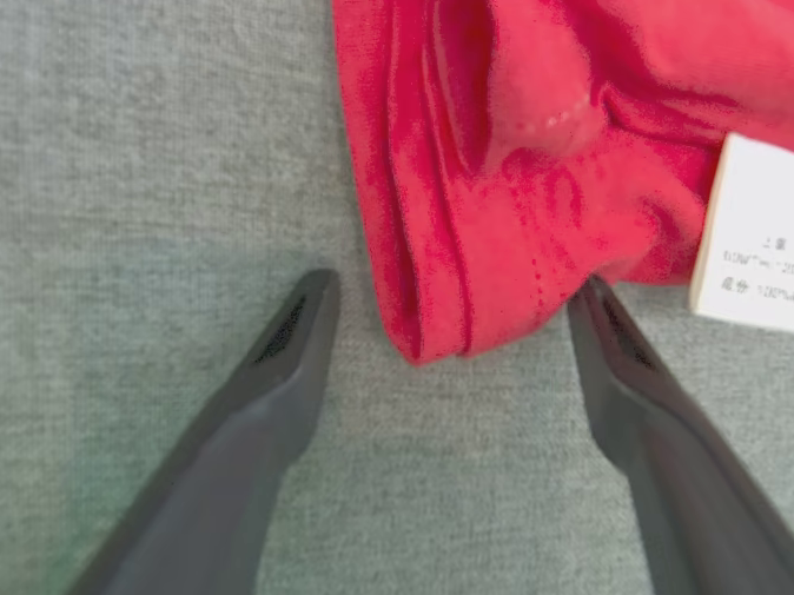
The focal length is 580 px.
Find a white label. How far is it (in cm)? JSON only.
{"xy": [779, 191], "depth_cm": 10.1}
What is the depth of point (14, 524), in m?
0.079
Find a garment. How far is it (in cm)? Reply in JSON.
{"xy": [606, 8], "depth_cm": 8.1}
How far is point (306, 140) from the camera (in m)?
0.090
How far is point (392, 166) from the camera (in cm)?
8.9
